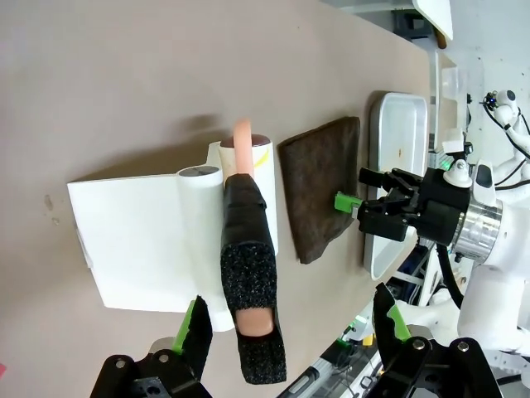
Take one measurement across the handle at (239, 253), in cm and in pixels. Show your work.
True span ~ 1.9 cm
Opposite edges: (220, 255), (274, 250)
Apparent span = sqrt((274 - 220)**2 + (255 - 250)**2) = 54 px
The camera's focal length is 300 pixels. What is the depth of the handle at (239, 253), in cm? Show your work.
Depth = focal length * true span / apparent span = 300 * 1.9 / 54 = 10.6 cm
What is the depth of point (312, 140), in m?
0.350
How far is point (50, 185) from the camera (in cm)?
16.5
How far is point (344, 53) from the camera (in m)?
0.378
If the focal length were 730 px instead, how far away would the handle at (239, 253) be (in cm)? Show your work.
Depth = focal length * true span / apparent span = 730 * 1.9 / 54 = 25.7 cm
